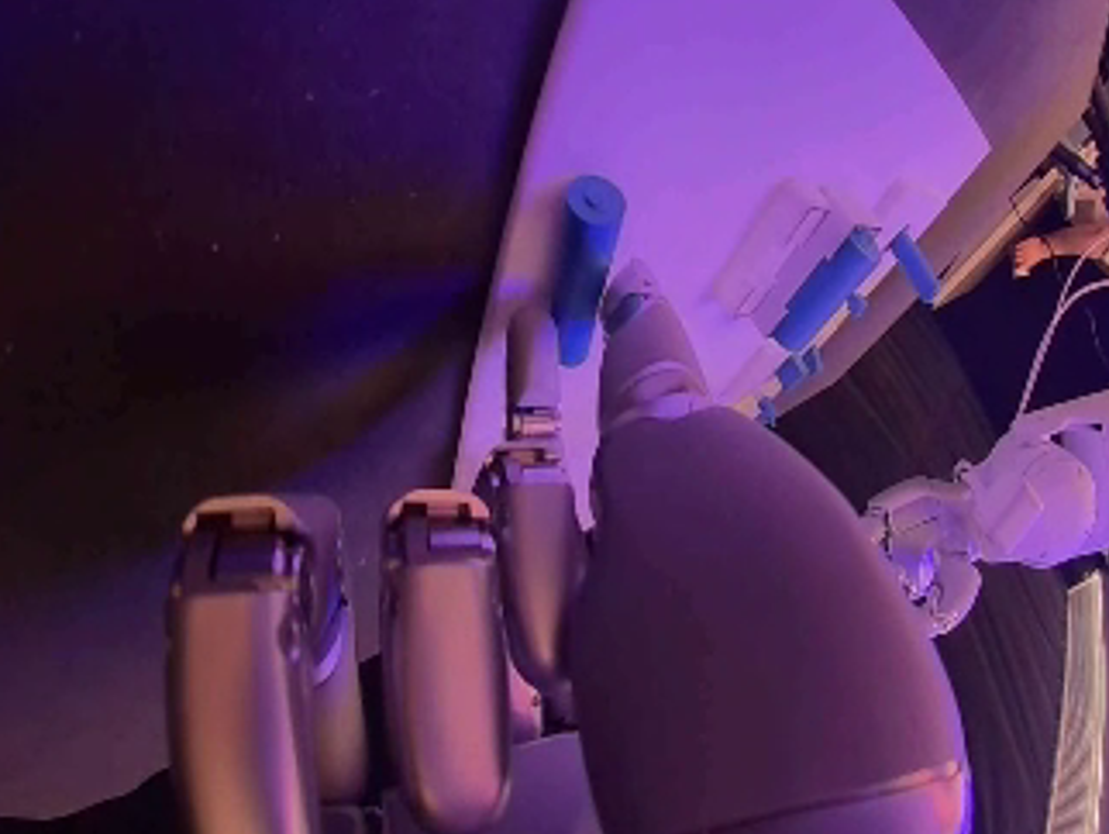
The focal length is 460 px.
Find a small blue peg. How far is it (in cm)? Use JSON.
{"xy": [587, 260], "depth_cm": 10.8}
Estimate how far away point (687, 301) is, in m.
0.185
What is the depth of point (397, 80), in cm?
6.1
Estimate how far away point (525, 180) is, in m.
0.093
